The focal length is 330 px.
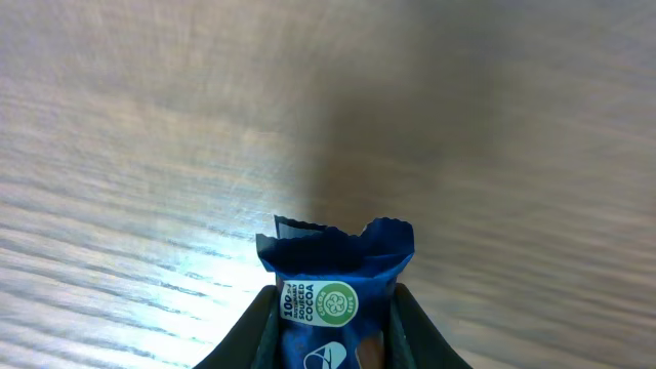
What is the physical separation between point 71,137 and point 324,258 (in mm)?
132

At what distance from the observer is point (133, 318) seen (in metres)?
0.144

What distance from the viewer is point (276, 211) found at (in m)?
0.142

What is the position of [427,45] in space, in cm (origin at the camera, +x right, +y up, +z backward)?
(4.1, 5.9, -14.0)

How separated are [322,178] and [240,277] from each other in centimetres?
5.5

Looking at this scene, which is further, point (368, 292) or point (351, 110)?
point (351, 110)

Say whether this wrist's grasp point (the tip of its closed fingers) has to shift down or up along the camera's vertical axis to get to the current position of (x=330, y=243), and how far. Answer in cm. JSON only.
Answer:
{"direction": "up", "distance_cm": 1.9}

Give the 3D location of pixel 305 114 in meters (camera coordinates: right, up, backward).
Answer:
(-0.010, 0.030, -0.141)

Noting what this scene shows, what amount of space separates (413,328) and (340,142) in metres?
0.088

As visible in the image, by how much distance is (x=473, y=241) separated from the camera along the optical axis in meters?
0.142

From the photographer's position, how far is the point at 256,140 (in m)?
0.141

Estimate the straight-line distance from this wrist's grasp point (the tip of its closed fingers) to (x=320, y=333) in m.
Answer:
0.019

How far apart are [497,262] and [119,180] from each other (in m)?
0.166

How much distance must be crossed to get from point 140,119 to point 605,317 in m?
0.217

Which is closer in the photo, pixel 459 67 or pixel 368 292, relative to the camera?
pixel 368 292

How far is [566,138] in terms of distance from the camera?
0.140 meters

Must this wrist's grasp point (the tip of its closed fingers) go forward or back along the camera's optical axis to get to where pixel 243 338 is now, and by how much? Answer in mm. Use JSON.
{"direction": "back", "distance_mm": 32}

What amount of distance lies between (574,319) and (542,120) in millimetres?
87

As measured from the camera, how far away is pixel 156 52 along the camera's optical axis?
141 mm

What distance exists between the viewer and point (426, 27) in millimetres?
139

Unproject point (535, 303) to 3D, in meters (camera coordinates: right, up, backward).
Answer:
(0.089, -0.051, -0.142)

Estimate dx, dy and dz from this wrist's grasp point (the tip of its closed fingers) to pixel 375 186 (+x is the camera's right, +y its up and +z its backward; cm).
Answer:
(2.0, 3.3, -4.6)

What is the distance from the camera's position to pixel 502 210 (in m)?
0.141

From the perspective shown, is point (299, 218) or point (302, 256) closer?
point (302, 256)

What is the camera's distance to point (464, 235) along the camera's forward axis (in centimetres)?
14.2
